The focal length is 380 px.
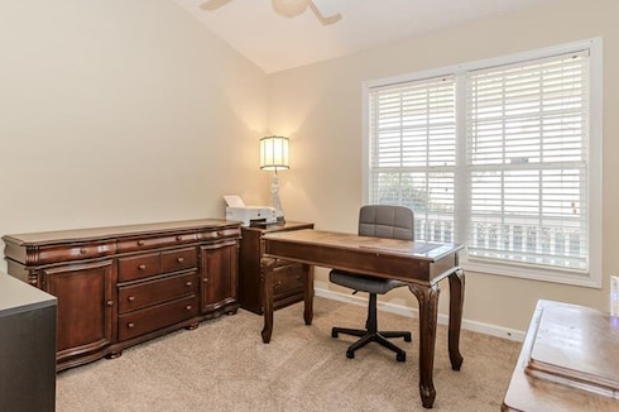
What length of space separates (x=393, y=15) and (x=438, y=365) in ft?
9.28

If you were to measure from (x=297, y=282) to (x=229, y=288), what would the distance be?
0.78 metres

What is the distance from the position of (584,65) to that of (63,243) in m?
3.87

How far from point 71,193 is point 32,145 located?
45 cm

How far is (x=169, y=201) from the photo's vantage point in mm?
3591

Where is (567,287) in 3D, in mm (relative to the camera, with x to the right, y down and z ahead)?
(1902, 595, 3048)

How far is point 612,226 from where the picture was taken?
2864 millimetres

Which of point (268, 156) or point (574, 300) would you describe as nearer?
point (574, 300)

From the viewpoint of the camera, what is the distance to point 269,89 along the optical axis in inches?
182

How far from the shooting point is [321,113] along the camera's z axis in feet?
13.8

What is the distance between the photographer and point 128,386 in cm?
235

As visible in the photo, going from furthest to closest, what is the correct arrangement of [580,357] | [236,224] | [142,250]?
1. [236,224]
2. [142,250]
3. [580,357]

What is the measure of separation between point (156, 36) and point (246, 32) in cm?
94

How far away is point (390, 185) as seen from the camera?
3.89m

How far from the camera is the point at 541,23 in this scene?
119 inches

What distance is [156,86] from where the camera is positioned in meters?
3.40

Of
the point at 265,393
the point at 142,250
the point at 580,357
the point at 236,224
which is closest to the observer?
the point at 580,357

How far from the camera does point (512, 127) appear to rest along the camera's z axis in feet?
10.5

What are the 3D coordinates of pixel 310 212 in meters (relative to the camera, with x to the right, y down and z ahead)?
(-0.01, 0.07, 4.39)

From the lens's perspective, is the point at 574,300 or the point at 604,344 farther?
the point at 574,300

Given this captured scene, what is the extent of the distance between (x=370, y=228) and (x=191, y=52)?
2478mm

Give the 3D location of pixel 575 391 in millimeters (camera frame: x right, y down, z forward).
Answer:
(564, 393, 893)
